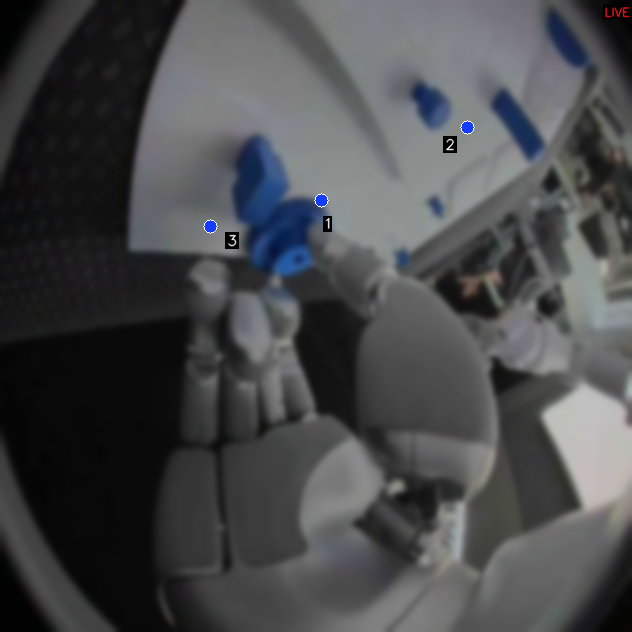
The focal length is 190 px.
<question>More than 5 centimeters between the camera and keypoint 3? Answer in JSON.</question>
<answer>{"answer": true}</answer>
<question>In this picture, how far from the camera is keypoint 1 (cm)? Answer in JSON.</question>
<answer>{"answer_cm": 12.0}</answer>
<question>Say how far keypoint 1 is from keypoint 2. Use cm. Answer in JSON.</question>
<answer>{"answer_cm": 12.0}</answer>
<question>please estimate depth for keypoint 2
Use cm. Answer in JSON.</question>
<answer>{"answer_cm": 8.7}</answer>
